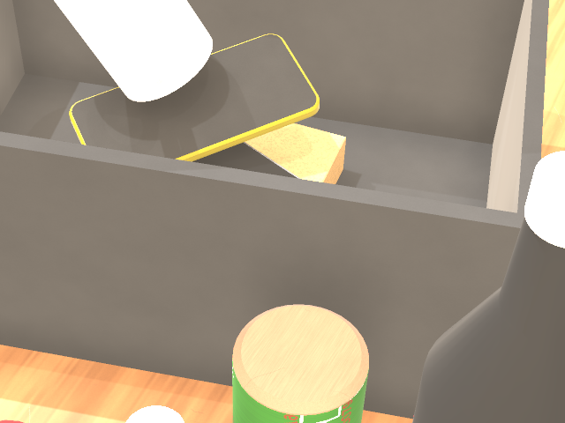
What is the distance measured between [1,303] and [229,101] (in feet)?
0.64

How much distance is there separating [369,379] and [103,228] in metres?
0.17

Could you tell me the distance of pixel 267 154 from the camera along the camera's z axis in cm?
76.8

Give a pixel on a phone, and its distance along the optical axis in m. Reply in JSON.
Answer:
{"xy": [205, 106], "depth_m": 0.735}

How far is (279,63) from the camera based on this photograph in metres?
0.75

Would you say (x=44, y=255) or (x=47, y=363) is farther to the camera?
(x=47, y=363)

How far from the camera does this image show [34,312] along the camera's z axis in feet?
2.17

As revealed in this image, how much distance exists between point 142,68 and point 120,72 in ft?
0.18

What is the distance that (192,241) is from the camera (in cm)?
59.1

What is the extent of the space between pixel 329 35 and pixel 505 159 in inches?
6.92

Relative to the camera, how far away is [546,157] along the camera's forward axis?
1.244 feet

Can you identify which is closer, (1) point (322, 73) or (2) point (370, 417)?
(2) point (370, 417)

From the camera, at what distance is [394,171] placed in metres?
0.81

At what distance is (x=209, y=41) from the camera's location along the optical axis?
2.374 ft

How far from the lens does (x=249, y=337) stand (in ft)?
1.80

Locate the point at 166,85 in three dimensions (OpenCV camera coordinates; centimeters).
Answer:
(-7.3, -7.9, 70.7)

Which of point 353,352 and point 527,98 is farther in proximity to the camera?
point 527,98

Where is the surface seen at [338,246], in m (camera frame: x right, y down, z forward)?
(0.028, 0.018, 0.572)
